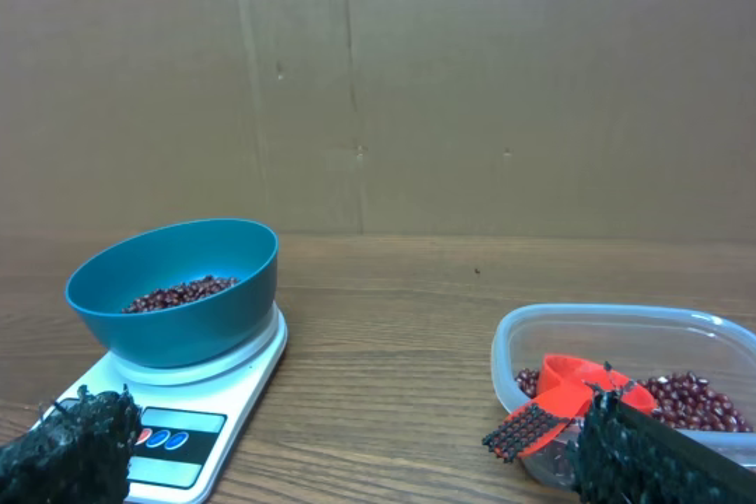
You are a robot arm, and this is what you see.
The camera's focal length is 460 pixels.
**how far till the fingertips are even with the white scale at column 195, row 399
A) 8.7 cm
B) 4.0 cm
C) 18.9 cm**
C) 18.9 cm

**Is the bowl at column 174, row 336 less than 58 cm away from the gripper tips or not?
A) Yes
B) No**
A) Yes

**The white scale at column 195, row 399 left of the gripper?
A) No
B) Yes**
B) Yes

